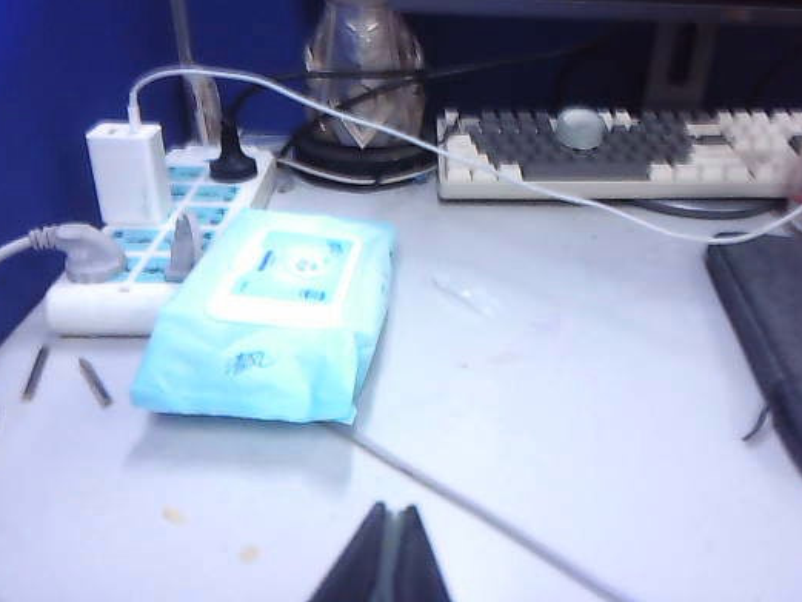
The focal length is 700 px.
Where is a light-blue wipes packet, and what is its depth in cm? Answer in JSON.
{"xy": [267, 310], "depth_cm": 39.4}
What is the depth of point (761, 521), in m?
0.34
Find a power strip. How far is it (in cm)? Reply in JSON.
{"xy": [143, 240], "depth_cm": 50.0}
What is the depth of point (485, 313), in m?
0.49
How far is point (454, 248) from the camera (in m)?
0.58
